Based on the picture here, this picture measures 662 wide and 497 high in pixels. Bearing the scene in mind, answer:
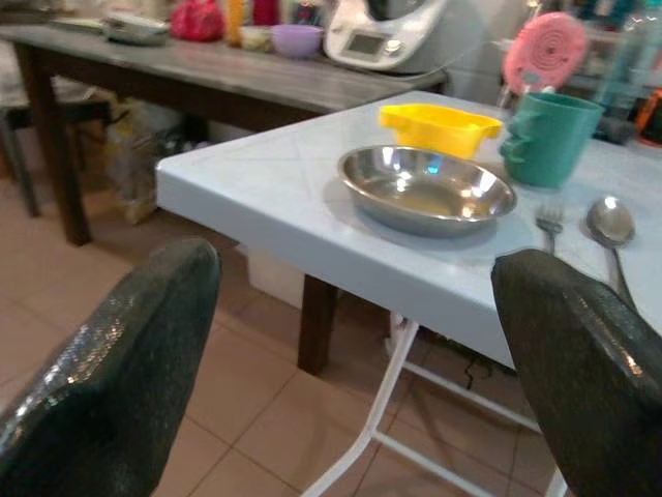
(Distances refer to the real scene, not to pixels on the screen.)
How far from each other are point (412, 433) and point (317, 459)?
235mm

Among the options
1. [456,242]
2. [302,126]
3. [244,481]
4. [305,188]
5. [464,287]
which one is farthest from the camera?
[244,481]

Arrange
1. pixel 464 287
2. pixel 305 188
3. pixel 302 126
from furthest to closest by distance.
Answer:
1. pixel 302 126
2. pixel 305 188
3. pixel 464 287

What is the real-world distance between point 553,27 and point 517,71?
3.63 inches

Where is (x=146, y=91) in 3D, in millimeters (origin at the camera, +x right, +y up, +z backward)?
(-431, 349, -969)

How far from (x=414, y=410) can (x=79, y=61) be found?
121.0 centimetres

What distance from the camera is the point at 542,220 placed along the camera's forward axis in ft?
1.260

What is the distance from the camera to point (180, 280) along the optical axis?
3.01 inches

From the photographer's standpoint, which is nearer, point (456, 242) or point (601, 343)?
point (601, 343)

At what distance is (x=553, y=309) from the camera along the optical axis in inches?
2.98

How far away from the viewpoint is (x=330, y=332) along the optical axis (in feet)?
3.575

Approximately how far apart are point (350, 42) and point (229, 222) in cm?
89.0

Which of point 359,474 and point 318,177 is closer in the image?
point 318,177

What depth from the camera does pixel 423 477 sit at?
0.897m

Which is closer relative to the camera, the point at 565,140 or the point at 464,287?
the point at 464,287

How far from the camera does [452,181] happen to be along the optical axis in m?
0.417

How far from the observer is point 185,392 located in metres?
0.078

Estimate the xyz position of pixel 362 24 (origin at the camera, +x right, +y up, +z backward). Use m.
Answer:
(0.077, 0.567, -1.092)

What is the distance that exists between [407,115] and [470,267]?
0.217 meters

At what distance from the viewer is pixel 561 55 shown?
79.3 centimetres

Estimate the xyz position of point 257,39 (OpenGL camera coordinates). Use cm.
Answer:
(-21.9, 58.4, -121.0)

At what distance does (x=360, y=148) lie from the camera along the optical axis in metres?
0.413

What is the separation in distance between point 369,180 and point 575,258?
0.618 ft
